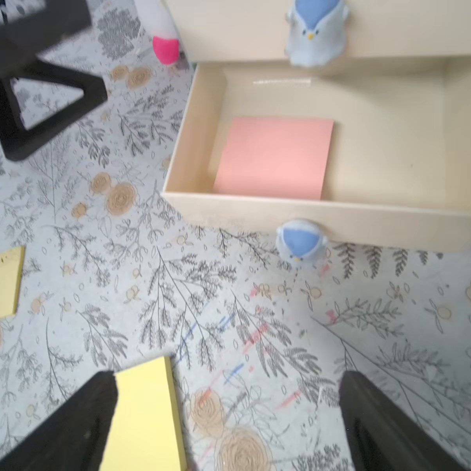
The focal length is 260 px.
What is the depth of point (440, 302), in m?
0.19
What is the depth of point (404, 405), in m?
0.18
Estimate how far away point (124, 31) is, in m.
0.42
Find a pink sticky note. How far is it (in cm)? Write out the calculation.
Pixel: (275, 156)
Opposite edges: (222, 153), (327, 160)
Span in the image = √((327 - 222)² + (160 - 153)²) = 105 px
True span ≈ 7.6 cm
Distance from the camera = focal length · true span / span in the image = 260 · 7.6 / 105 = 18.8 cm
